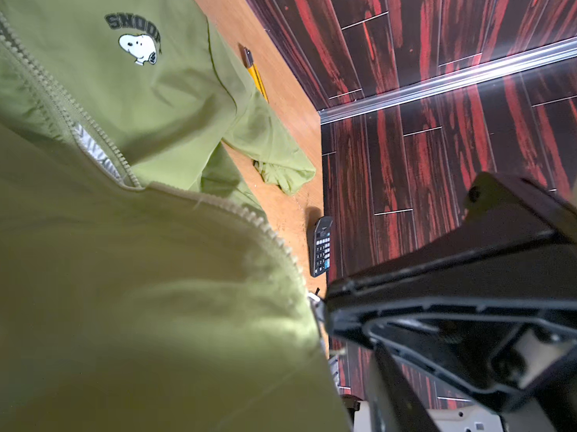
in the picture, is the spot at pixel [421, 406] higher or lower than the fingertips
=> lower
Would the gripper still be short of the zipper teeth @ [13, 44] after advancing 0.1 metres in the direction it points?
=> yes
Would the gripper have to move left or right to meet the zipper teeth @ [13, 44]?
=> left
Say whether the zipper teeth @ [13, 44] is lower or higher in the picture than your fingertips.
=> higher
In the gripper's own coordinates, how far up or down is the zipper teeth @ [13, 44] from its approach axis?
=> up: 0.104 metres
